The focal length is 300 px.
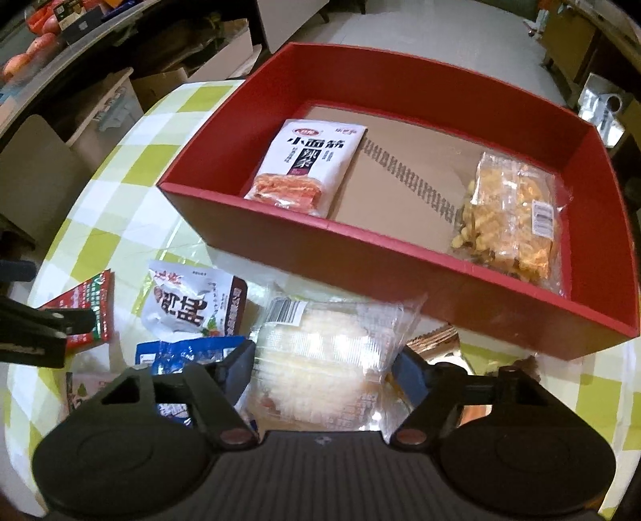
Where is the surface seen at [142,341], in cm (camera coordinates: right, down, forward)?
(-13.1, 4.5, 18.6)

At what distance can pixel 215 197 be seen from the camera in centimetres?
13.6

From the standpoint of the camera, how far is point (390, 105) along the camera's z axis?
234 mm

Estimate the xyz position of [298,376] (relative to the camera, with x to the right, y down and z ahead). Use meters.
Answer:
(-0.009, 0.038, 0.112)

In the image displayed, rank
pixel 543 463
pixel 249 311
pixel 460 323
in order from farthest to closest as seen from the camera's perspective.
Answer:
pixel 249 311 → pixel 460 323 → pixel 543 463

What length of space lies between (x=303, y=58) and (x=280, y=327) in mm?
237

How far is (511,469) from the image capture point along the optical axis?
39 mm

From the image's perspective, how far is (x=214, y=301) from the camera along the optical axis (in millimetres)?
178

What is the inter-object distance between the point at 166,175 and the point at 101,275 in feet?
0.410

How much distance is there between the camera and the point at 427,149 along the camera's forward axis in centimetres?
22.3

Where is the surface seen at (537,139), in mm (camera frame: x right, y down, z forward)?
(190, -123, 191)

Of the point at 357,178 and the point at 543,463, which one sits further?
the point at 357,178

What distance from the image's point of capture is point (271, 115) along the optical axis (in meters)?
0.220

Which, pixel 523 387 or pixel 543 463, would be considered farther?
pixel 523 387

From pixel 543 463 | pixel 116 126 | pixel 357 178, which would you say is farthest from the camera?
pixel 116 126

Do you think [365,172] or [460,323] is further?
[365,172]

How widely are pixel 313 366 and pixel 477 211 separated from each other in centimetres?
14.0

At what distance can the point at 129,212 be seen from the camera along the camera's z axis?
23.3 cm

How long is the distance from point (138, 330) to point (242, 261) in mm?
96

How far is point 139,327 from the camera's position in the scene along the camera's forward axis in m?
0.191

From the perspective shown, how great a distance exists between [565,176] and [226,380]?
30.6 cm

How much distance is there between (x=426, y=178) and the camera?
210mm

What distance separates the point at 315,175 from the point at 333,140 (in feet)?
0.170
